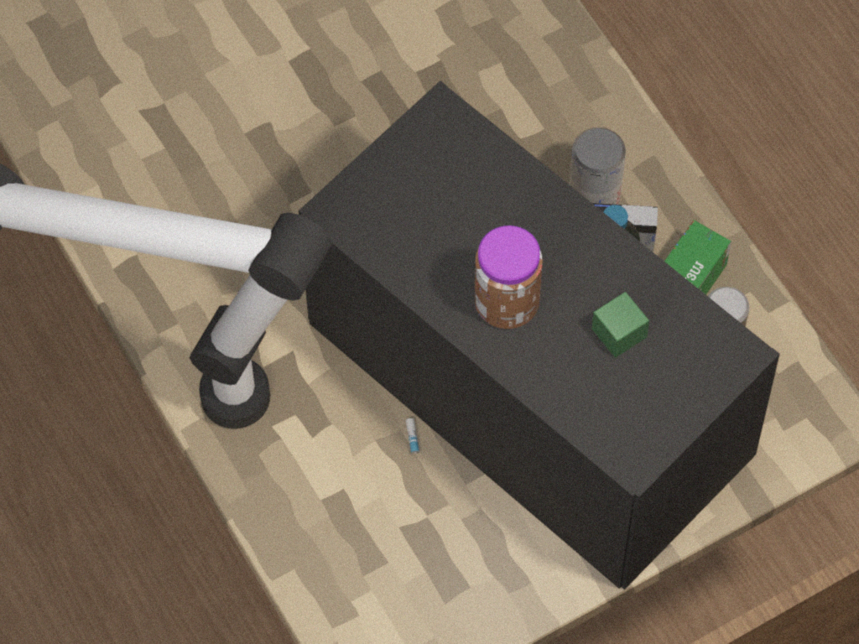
For this image, determine the depth of the battery at (412,436).
Approximately 3.60 metres

Taking depth into account, what's the distance between the battery at (412,436) and the spot at (811,69)?
Approximately 1.43 metres

Depth estimate for the box at (700,256), please.
Approximately 3.64 metres

So how far away from us is the block at (620,324) in this picture?
Approximately 3.31 metres

